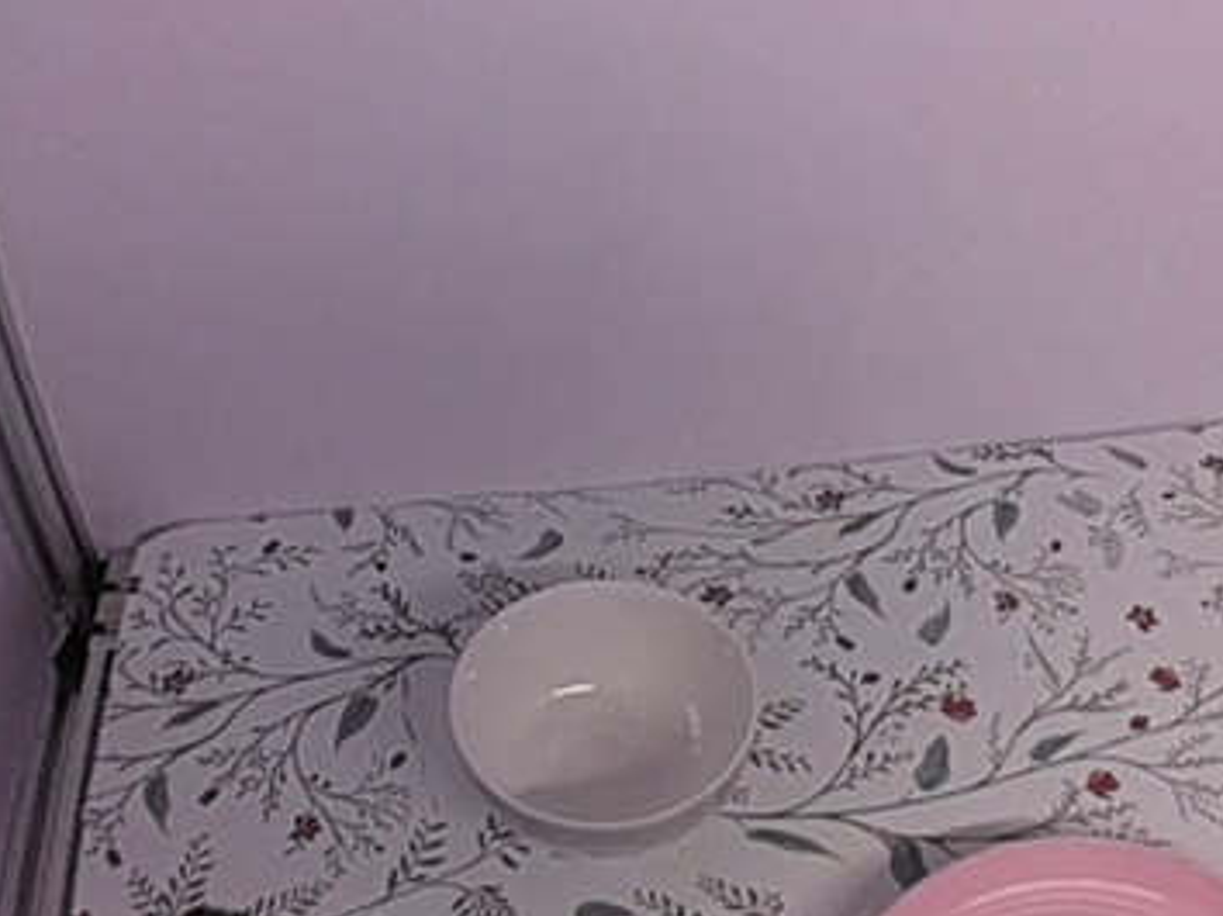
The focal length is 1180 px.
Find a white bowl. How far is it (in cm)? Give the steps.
Pixel: (599, 699)
Opposite edges: (450, 715), (754, 715)
Apparent size = 754 - 450 = 304 px
Physical size ≈ 11.5 cm
Depth = focal length · physical size / apparent size = 1180 · 11.5 / 304 = 44.6 cm
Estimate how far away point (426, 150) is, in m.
0.48
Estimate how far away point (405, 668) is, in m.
0.51
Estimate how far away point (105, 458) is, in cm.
53.4
